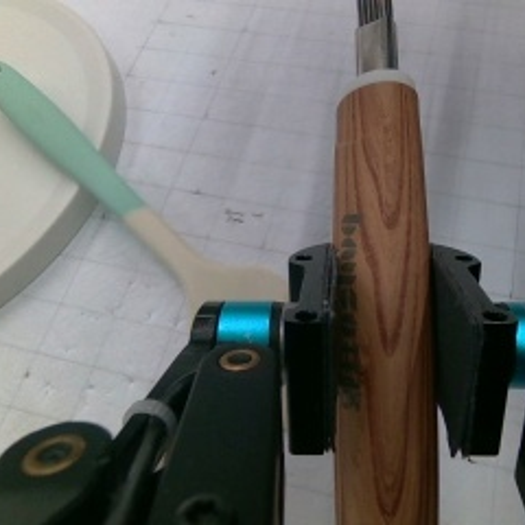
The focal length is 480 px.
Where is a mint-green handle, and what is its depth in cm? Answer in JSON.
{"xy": [16, 97], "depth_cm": 19.5}
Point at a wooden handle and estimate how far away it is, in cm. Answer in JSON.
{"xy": [388, 440], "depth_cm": 7.2}
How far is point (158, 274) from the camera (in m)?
0.185
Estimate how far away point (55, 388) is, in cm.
16.7
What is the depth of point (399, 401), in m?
0.073
